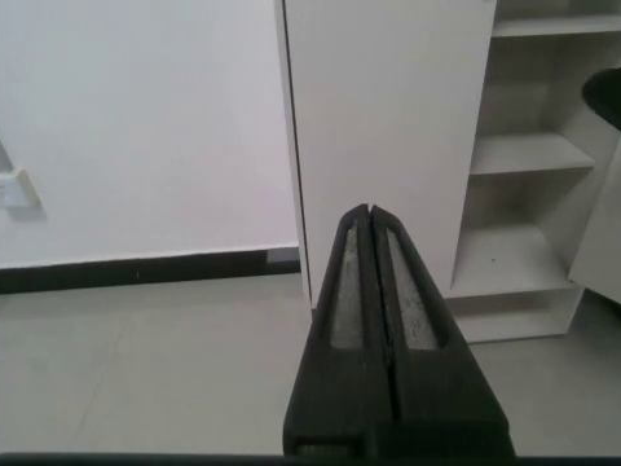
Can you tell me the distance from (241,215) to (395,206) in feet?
1.182

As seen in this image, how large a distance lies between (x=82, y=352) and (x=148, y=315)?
0.123m

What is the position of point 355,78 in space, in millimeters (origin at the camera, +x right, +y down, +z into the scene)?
(49, -167, 455)

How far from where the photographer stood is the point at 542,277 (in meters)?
0.669

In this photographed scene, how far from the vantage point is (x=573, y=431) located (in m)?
0.596

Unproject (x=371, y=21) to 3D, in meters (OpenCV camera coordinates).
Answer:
(0.062, -0.214, 0.425)

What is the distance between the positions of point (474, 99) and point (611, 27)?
0.202m

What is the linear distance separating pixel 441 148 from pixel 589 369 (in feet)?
1.598

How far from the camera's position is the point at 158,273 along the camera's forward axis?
0.862m

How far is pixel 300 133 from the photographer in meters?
0.485

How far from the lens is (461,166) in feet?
1.711

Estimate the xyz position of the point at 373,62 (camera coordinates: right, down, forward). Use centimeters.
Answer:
(6.7, -18.1, 44.7)

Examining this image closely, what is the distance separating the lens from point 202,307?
2.700 feet

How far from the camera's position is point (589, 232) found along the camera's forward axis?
1.914ft

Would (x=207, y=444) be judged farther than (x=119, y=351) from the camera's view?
No

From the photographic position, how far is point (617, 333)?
726mm

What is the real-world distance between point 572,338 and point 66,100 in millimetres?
949

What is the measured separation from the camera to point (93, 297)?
858 mm

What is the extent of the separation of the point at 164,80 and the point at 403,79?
0.408 meters

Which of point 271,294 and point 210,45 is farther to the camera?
point 271,294

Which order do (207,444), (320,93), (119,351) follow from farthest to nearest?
(119,351) → (207,444) → (320,93)

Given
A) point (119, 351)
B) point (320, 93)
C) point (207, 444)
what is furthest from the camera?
point (119, 351)
